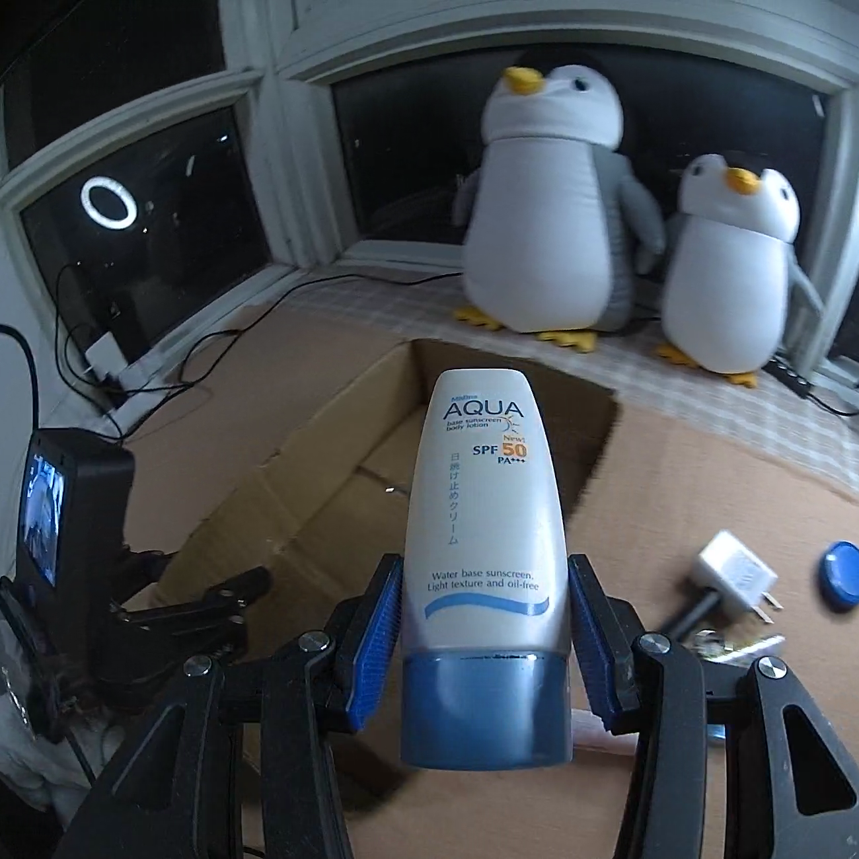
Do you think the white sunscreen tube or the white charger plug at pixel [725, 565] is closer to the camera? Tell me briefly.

Pretty sure it's the white sunscreen tube.

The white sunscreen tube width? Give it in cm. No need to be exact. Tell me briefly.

It measures about 4 centimeters.

